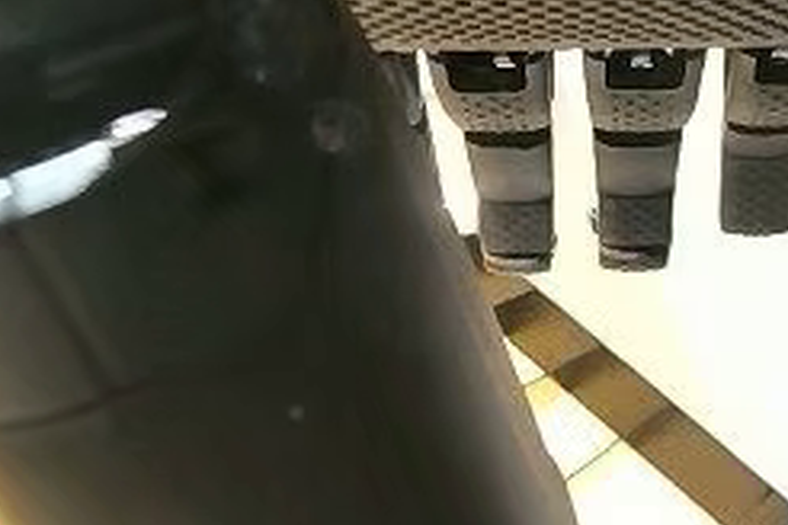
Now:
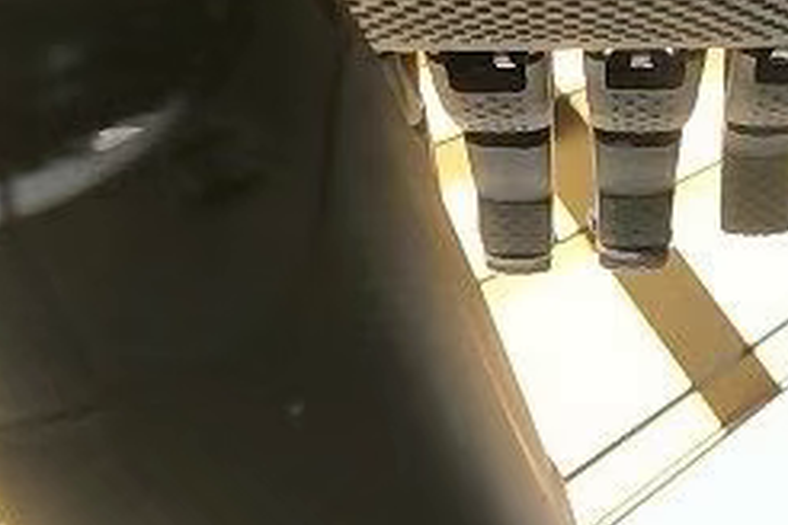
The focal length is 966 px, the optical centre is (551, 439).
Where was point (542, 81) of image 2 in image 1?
on the gripper
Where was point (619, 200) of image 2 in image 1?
on the gripper
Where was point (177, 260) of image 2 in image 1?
on the gripper
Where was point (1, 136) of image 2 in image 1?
on the gripper
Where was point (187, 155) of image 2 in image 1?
on the gripper
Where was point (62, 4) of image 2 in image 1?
on the gripper
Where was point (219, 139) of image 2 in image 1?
on the gripper
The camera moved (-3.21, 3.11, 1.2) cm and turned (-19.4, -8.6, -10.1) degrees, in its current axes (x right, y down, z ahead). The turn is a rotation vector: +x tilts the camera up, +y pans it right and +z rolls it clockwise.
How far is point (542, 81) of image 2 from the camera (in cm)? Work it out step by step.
Same point in image 1: it moves with the camera, so can't triangulate
Estimated depth ~ 13.6 cm
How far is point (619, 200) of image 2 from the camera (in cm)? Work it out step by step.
Same point in image 1: it moves with the camera, so can't triangulate
Estimated depth ~ 17.5 cm
